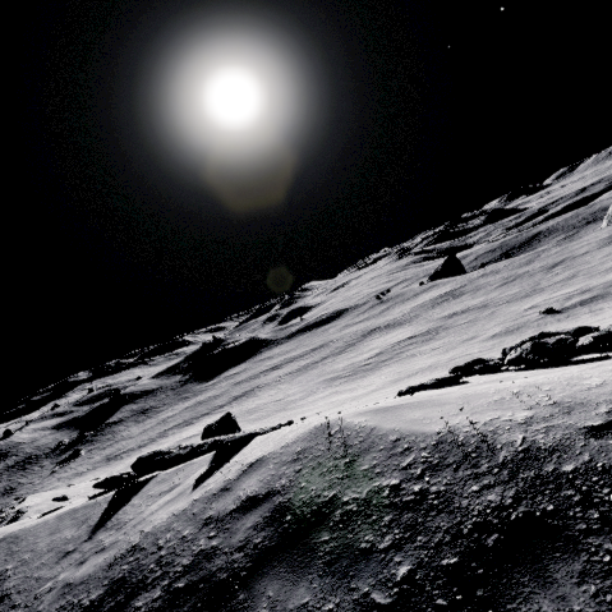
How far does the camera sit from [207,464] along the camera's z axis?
8875 mm

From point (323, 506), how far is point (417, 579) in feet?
4.91

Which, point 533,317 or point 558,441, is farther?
point 533,317

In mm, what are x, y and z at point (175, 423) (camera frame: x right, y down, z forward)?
(-23883, 21688, 72627)

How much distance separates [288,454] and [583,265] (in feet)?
214

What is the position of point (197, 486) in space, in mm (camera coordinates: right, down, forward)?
(-1980, 3290, 7169)

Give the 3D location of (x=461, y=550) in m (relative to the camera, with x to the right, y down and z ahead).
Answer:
(1.17, 1.85, 3.02)

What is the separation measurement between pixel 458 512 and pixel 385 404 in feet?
10.8

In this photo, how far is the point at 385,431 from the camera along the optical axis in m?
5.07

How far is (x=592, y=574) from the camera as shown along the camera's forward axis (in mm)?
2433

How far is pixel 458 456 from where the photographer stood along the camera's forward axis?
3971 mm

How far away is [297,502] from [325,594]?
1407 millimetres

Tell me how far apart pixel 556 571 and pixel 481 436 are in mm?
1582

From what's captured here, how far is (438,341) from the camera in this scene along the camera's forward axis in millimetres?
48015

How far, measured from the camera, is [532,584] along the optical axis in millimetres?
2545

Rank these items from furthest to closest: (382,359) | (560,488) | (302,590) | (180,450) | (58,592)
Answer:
(382,359) > (180,450) > (58,592) > (302,590) > (560,488)

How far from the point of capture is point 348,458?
4.95 metres

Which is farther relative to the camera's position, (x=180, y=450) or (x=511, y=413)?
(x=180, y=450)

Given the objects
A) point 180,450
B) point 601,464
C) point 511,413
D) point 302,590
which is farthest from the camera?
point 180,450

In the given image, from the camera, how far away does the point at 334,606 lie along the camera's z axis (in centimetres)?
312

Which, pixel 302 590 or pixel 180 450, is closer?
pixel 302 590

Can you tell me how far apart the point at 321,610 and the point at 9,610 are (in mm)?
6861

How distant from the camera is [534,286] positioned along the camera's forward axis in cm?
5742
